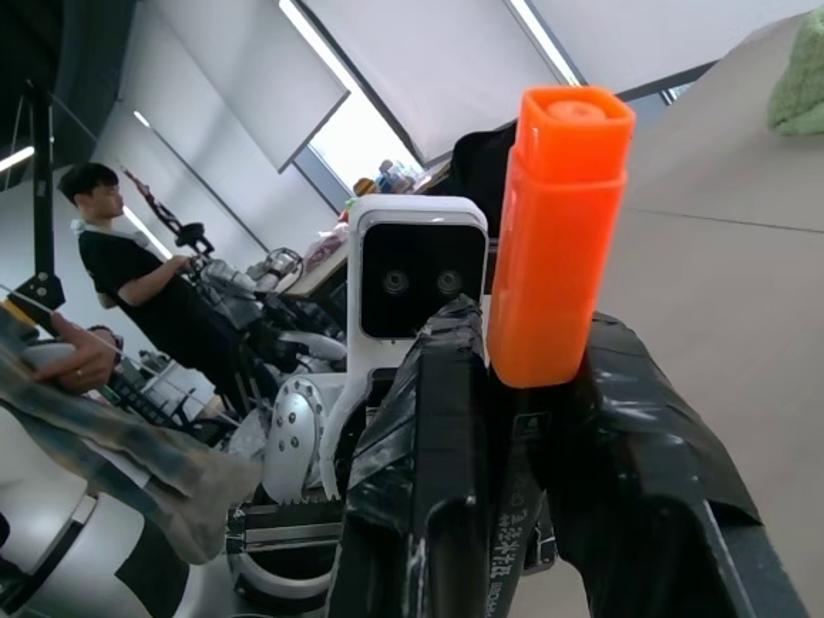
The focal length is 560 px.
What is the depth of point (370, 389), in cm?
18.6
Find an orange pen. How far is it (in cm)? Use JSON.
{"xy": [567, 161], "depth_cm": 5.6}
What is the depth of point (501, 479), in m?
0.076
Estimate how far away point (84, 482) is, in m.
0.295
